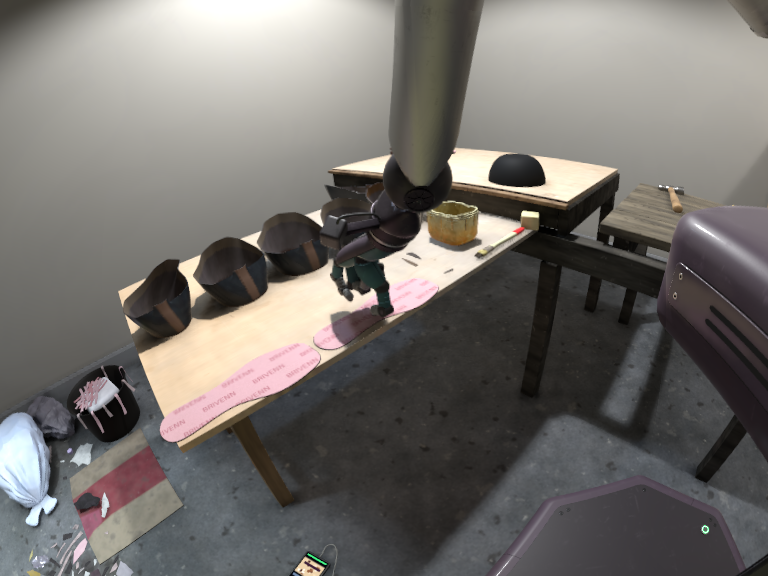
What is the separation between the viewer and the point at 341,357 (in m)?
0.49

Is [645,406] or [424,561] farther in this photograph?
[645,406]

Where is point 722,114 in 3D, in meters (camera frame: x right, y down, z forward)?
(1.648, -0.844, 1.043)

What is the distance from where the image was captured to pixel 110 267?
1220 millimetres

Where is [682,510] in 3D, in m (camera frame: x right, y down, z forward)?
(0.554, 0.413, 0.410)

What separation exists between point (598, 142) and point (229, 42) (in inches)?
76.86

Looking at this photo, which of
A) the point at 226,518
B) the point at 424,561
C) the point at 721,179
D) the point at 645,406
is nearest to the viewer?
the point at 424,561

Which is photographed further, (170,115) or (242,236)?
(242,236)

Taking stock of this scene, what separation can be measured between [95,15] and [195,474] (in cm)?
175.1

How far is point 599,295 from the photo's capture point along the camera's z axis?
60.22 inches

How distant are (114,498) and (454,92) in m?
1.32

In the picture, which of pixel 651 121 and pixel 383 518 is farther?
pixel 651 121

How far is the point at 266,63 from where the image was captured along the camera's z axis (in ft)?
4.63

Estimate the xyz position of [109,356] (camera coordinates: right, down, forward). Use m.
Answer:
(-1.252, 0.312, 1.287)

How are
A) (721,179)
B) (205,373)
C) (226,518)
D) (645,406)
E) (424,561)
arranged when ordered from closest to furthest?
(205,373), (424,561), (226,518), (645,406), (721,179)

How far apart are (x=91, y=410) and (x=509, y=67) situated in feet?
8.78

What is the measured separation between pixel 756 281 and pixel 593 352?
4.229 ft

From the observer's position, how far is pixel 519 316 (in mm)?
1465

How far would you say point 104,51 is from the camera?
89.8cm

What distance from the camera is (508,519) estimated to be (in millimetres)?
716

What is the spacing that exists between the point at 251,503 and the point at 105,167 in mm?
1343

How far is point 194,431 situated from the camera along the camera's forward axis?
365mm

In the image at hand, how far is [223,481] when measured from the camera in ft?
2.86
